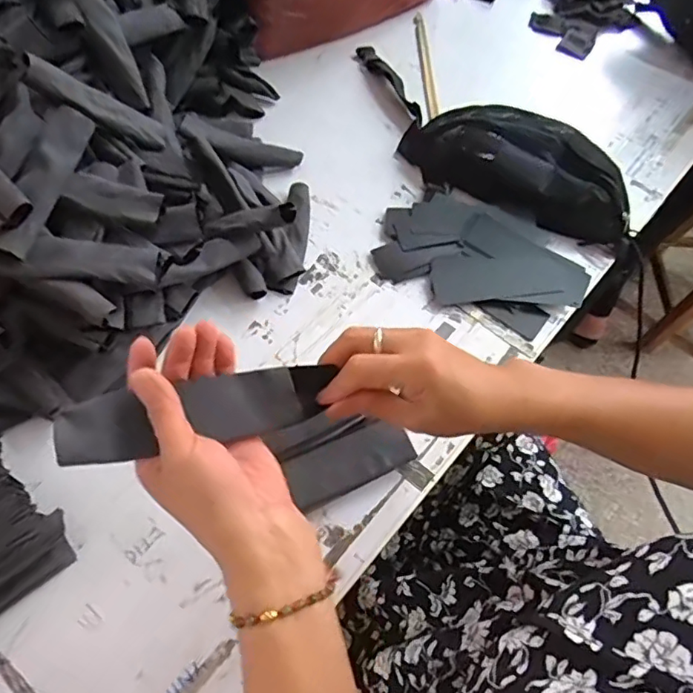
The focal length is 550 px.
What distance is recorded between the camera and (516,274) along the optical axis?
25.18 inches

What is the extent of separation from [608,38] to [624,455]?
0.80 m

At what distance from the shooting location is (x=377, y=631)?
0.50m

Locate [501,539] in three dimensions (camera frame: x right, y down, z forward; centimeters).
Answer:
(16.5, 20.5, 58.1)

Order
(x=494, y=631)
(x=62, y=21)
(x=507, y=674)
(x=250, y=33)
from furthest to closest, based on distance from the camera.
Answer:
(x=250, y=33) > (x=62, y=21) > (x=494, y=631) > (x=507, y=674)

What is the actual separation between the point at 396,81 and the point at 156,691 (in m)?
0.78

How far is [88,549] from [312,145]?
53.9cm

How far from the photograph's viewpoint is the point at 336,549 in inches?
19.40

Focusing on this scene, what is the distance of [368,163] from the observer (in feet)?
2.40

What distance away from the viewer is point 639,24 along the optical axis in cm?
92.4

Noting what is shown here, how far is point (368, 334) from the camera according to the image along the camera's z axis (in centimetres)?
36.2

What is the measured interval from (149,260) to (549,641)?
442mm

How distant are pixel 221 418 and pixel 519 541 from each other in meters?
0.37

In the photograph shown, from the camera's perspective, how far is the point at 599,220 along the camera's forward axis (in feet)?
2.21

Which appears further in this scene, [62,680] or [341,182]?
[341,182]

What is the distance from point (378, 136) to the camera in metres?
0.77

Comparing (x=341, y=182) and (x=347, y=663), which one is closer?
(x=347, y=663)

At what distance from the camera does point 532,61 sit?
2.926 feet

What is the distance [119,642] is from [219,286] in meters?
0.35

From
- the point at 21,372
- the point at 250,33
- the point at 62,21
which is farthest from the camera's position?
the point at 250,33

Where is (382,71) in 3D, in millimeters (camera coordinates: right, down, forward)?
(52, -401, 799)

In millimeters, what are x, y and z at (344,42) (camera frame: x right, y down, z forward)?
(-3, -472, 852)

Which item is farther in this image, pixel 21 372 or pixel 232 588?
pixel 21 372
